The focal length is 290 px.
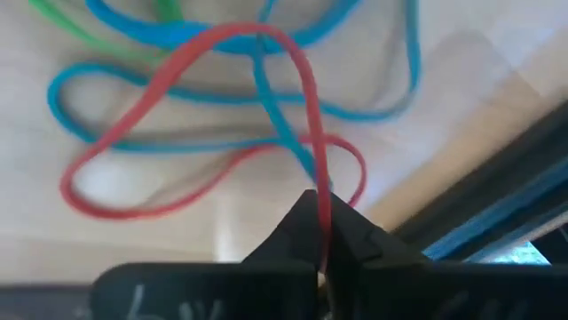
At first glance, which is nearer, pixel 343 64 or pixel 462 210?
pixel 343 64

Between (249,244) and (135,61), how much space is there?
9.4 centimetres

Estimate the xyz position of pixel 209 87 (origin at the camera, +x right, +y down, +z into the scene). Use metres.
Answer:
(-0.019, -0.018, 0.075)

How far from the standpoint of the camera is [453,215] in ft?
0.493

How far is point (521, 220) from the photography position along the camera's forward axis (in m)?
0.158

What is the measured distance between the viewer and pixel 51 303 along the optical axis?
0.128 m

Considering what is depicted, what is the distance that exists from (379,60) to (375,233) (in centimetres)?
4.7

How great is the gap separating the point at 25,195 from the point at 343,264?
0.095m

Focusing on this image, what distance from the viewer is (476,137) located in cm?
11.5

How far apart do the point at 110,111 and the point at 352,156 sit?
0.258 feet

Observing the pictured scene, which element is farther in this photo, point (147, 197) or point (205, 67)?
point (147, 197)

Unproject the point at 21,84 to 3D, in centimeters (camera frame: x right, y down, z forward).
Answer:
(-5.9, -1.7, 6.4)

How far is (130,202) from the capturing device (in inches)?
3.85

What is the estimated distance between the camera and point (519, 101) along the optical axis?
0.106m

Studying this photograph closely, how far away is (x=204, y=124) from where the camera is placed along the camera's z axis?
0.269 feet

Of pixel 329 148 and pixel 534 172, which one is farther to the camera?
pixel 534 172

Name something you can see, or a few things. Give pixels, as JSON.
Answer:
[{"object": "red rubber band", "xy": [213, 133]}]

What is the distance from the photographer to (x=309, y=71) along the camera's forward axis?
0.077 m
